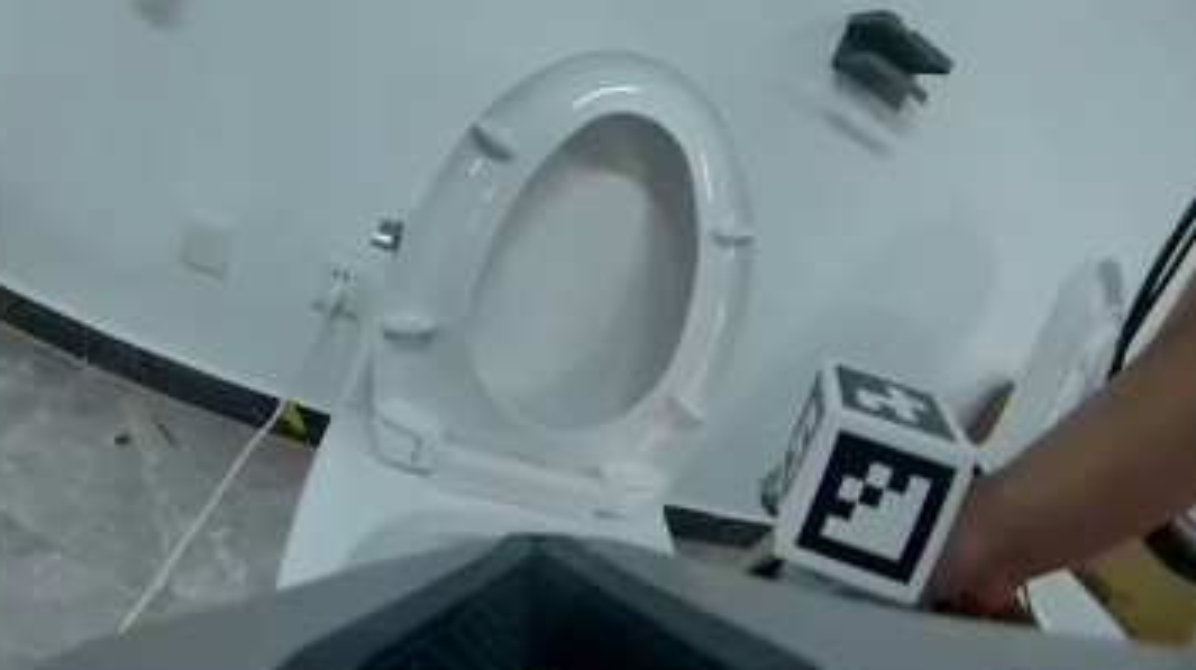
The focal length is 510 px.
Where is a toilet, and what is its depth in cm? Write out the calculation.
Location: (550, 341)
Edges: (377, 292), (716, 404)
Span in pixels = √((716 − 377)² + (404 − 292)²) = 357 px
True span ≈ 35.7 cm
Distance = focal length × true span ÷ span in pixels = 510 × 35.7 ÷ 357 = 51.0 cm
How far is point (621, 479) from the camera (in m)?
0.514
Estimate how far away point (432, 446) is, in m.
0.464
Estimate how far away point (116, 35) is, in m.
0.653
